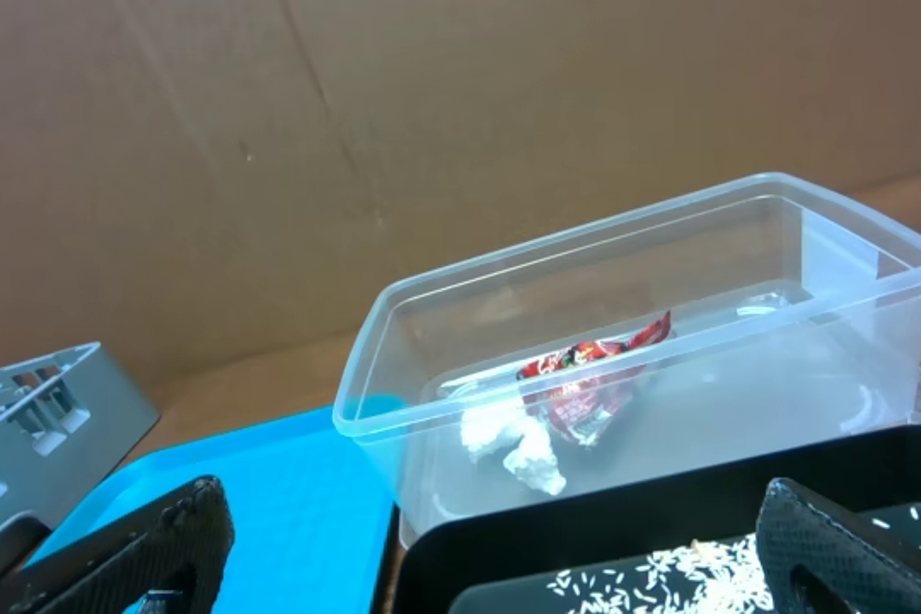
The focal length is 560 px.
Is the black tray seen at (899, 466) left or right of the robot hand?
right
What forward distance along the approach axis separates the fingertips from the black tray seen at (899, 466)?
133 mm
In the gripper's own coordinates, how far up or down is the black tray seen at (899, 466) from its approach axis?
down: 105 mm
